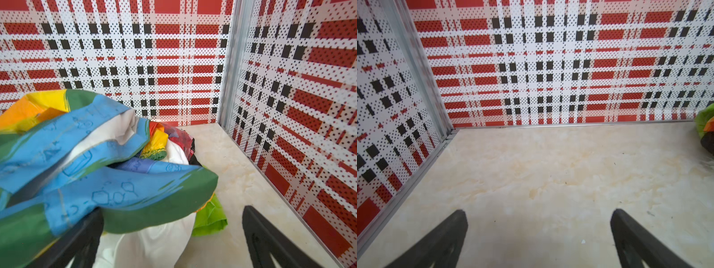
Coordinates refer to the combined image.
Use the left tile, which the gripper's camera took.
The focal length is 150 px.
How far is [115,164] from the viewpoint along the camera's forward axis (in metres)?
0.16

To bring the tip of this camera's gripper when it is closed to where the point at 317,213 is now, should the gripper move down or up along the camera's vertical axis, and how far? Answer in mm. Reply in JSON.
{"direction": "down", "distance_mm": 91}

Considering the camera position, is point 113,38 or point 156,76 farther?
point 156,76

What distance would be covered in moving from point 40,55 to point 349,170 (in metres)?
0.70

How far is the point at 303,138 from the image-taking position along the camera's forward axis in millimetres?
302

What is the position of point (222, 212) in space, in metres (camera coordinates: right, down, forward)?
(0.073, 0.120, 0.250)

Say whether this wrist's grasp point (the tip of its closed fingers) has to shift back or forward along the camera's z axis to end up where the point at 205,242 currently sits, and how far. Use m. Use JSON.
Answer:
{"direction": "forward", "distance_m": 0.138}

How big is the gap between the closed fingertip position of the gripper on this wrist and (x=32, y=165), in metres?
0.12

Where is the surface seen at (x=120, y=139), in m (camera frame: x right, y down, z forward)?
(-0.072, 0.006, 0.181)

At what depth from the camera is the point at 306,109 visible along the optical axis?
289 mm

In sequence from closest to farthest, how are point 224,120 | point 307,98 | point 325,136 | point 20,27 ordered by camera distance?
point 325,136, point 307,98, point 20,27, point 224,120

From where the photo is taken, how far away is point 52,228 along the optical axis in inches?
3.16

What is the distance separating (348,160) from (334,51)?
15.9 cm

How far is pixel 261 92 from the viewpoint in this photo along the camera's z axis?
1.306ft

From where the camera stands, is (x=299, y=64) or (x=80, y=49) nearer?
(x=299, y=64)

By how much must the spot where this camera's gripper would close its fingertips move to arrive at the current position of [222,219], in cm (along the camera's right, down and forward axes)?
(7.5, 8.1, 15.3)

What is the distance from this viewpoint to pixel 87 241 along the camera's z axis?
0.08 m

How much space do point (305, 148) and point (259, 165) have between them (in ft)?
0.49

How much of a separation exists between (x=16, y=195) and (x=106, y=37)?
423 mm

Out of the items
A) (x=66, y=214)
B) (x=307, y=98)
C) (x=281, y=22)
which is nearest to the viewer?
(x=66, y=214)

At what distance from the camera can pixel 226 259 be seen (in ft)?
0.71

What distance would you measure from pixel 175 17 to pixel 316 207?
0.52 metres

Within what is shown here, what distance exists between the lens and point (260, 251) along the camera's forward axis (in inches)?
3.16

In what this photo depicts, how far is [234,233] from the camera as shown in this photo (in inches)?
9.68

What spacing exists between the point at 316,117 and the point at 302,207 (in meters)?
0.17

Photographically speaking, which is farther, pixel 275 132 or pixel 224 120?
pixel 224 120

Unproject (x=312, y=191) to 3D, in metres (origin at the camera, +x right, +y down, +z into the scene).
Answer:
(0.254, 0.102, 0.295)
